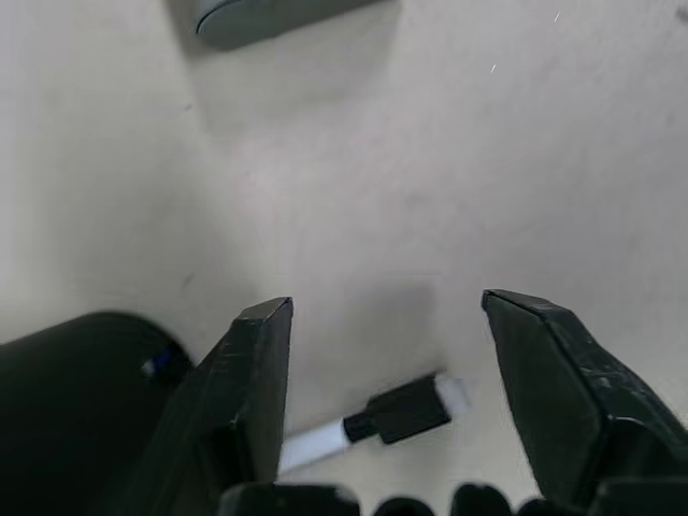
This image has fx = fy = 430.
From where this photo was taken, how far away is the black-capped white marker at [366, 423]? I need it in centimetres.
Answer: About 13.7 centimetres
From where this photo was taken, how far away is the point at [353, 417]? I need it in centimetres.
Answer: About 13.9 centimetres
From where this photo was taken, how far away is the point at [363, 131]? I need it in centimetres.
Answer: About 12.0 centimetres
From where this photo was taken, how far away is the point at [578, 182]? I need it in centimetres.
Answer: About 11.8 centimetres
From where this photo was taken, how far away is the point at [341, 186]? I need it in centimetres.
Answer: About 12.5 centimetres
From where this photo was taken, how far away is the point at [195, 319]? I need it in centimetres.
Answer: About 14.1 centimetres
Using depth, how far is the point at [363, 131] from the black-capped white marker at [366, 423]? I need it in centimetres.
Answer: About 9.1 centimetres
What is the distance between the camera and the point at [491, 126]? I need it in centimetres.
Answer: About 11.7 centimetres
